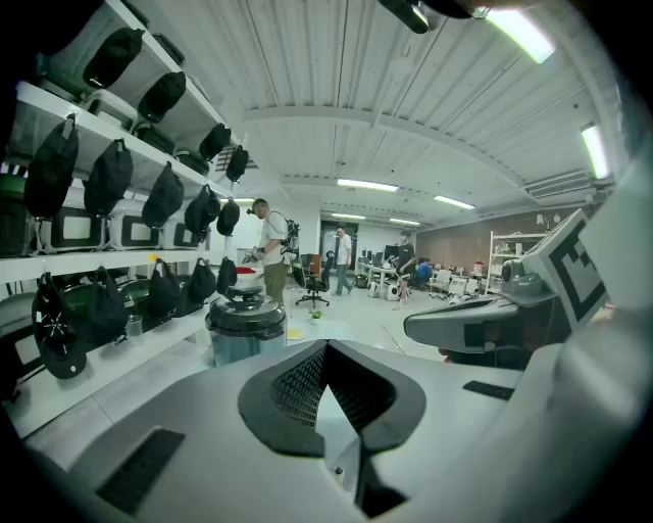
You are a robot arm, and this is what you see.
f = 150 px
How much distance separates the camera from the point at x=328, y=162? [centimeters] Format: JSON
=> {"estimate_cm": 280.3}
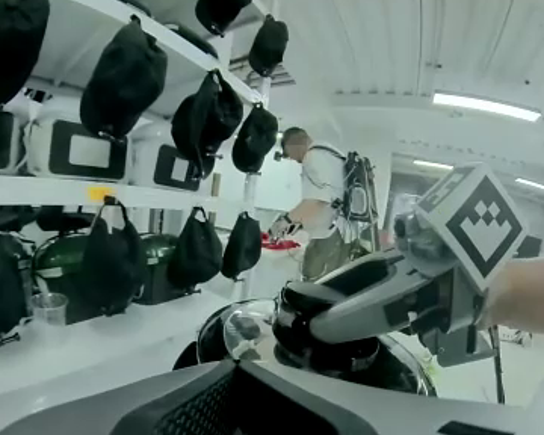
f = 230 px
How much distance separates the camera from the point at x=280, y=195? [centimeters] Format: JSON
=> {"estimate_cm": 465.2}
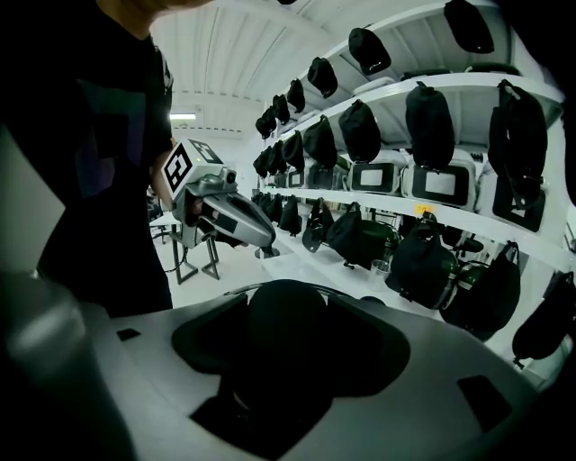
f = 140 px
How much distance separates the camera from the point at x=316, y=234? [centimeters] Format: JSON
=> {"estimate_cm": 74.1}
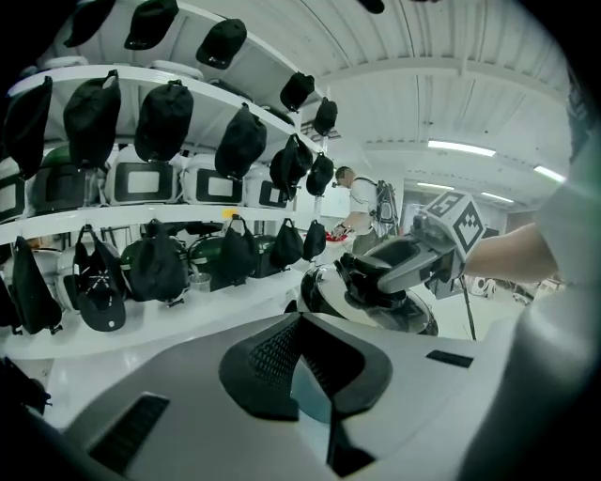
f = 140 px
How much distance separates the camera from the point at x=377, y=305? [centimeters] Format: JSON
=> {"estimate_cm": 17.7}
